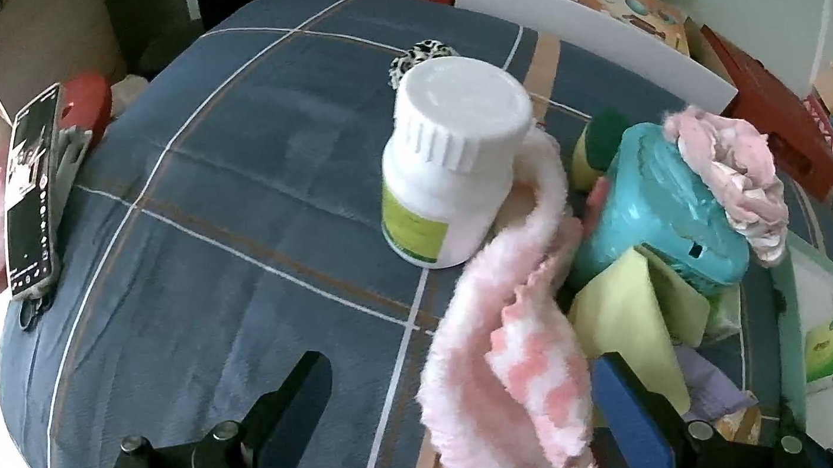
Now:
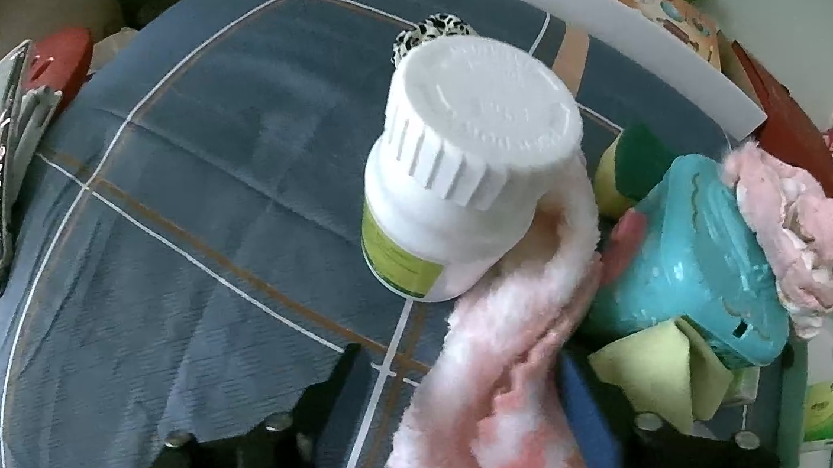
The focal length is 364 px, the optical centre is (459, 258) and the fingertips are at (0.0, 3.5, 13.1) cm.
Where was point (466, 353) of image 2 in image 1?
[472, 288]
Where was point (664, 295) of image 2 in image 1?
[626, 232]
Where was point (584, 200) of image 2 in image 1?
[552, 166]
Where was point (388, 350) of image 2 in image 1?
[412, 309]
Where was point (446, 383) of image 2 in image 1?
[459, 314]
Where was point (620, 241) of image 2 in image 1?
[593, 204]
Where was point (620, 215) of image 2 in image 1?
[593, 185]
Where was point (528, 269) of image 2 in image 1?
[514, 223]
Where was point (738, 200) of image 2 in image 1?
[681, 151]
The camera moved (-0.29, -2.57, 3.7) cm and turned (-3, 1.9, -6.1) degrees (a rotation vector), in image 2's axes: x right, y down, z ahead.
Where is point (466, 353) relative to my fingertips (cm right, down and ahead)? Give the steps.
Same point in image 1: (472, 288)
Lens distortion: small
Without the rotation = (472, 288) rotated by (3, -1.9, 6.1) degrees = (458, 269)
Disparity in y = 269 - 353 = -84 px
Pixels from centre = 269 - 258 = 11 px
Depth = (focal length × move down - pixels from centre × move ahead) / disparity = (364 × (-2.57) - 11 × 3.7) / (-84) = (-935.48 - 40.7) / (-84) = -976.18 / (-84) = 11.6 cm
Right of the camera = (x - centre x) × depth / focal length = (466 - 459) × 11.6 / 364 = 0.2 cm
Down from the camera = (y - centre y) × depth / focal length = (353 - 258) × 11.6 / 364 = 3.0 cm
From the fingertips = (right, down, depth) - fingertips = (0.2, 3.0, 11.6) - (0.0, 3.5, 13.1) = (0.2, -0.5, -1.5) cm
If I closed now, would that point be between the fingertips? yes
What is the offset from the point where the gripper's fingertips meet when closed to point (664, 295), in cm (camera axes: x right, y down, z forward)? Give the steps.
Same point in image 1: (626, 232)
Lens distortion: too large to triangulate
Depth by eye ≈ 11.3 cm
Right of the camera ≈ 7.2 cm
Down from the camera ≈ 1.3 cm
From the fingertips = (right, down, depth) - fingertips = (7.2, 1.3, 11.3) - (0.0, 3.5, 13.1) = (7.2, -2.2, -1.8) cm
If I closed now, would that point be between the fingertips? no
